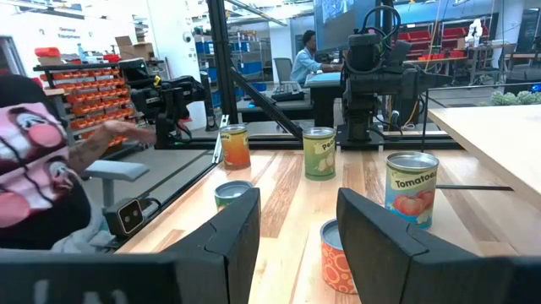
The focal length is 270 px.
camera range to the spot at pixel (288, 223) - 44 cm
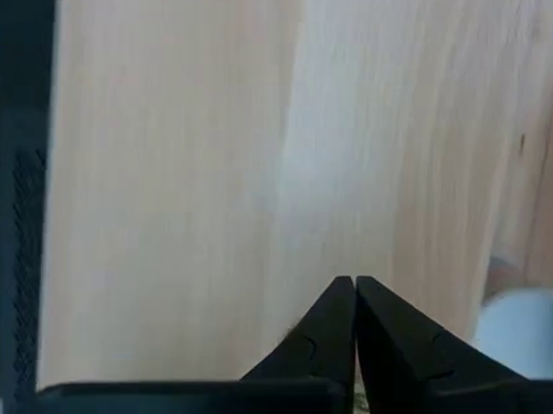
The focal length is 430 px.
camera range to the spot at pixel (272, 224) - 18 cm
